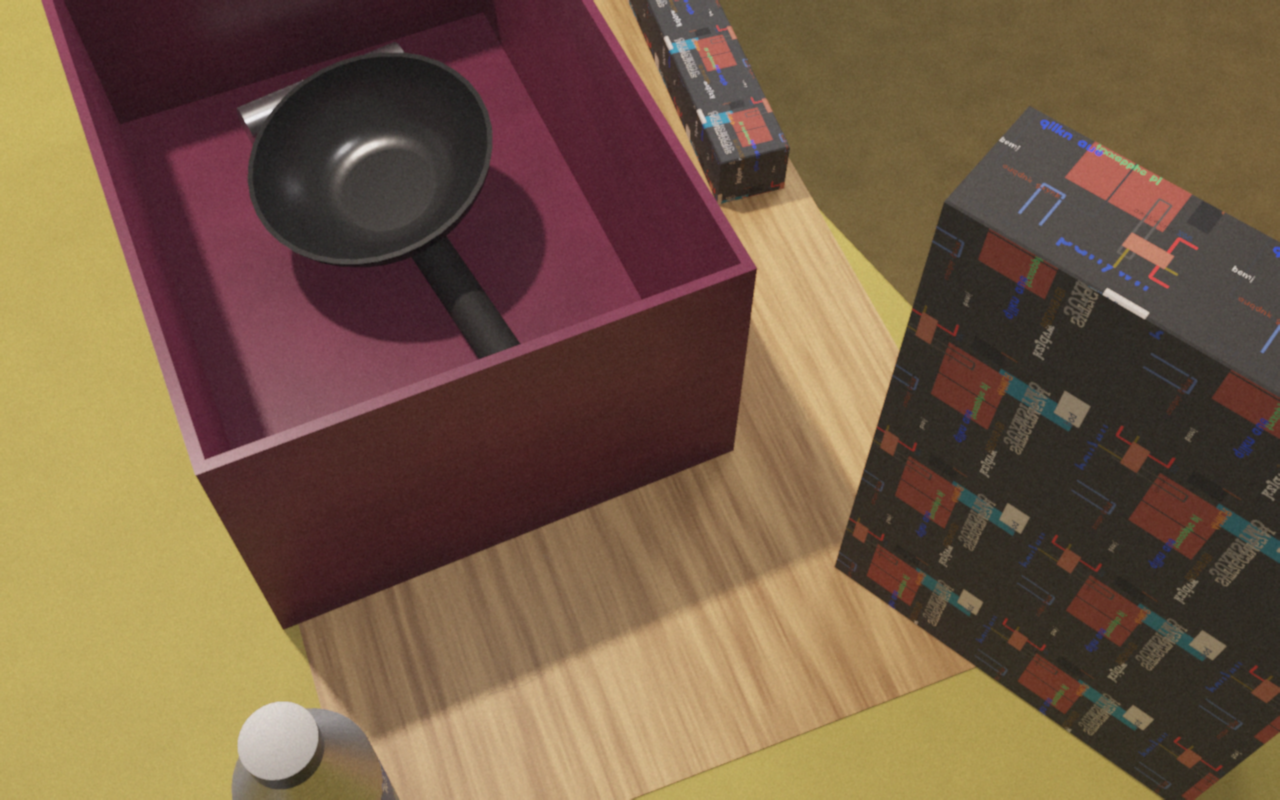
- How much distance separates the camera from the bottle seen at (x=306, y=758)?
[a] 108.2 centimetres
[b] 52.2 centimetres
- b
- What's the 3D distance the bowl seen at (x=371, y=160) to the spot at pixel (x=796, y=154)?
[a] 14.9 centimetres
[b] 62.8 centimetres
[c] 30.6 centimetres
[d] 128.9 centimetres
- d
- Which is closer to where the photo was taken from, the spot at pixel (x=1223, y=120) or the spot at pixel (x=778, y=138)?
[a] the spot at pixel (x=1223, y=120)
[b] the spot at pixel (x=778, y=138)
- b
